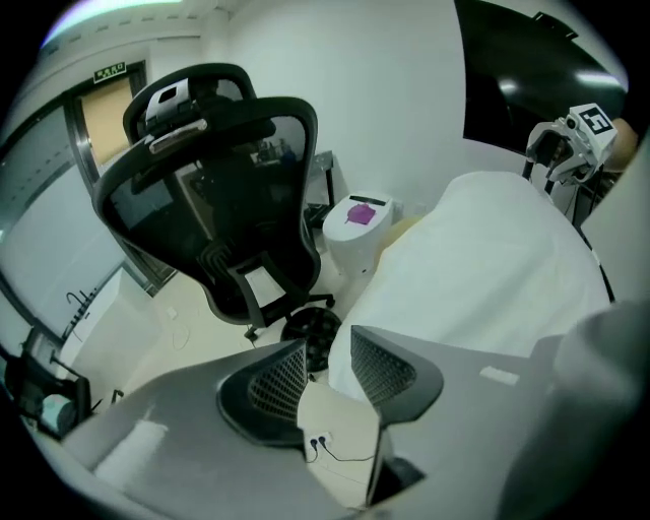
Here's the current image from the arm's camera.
The surface at 246,180 lies at roughly 11.7 inches from the camera.
The surface at 309,192 appears at a camera distance of 60.4 inches.
With the surface at 267,288 set to zero depth, the surface at 327,137 sits at 24.7 inches.
Going straight from the surface at 309,192 to the surface at 207,270 covers 52.6 inches.
